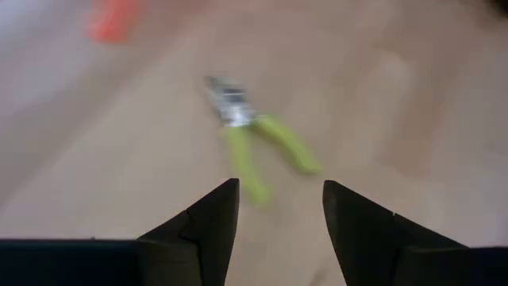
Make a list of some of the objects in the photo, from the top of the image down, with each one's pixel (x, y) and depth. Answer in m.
1. orange plastic object: [113, 22]; 0.274 m
2. green handled pliers: [238, 118]; 0.251 m

